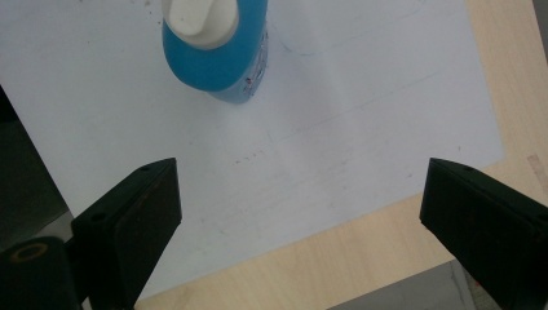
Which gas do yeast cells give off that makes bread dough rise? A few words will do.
Carbon dioxide
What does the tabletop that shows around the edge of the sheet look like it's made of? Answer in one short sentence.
It looks like it's made of light-coloured wood.
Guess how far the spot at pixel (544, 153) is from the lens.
33cm
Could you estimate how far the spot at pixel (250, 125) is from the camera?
32cm
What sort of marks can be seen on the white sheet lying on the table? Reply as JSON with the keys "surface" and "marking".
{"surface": "white sheet", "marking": "faint dark scuffs and scratches"}
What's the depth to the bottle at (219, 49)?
14cm
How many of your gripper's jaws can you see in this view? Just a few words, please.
Two jaws
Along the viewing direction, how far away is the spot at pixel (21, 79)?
30cm
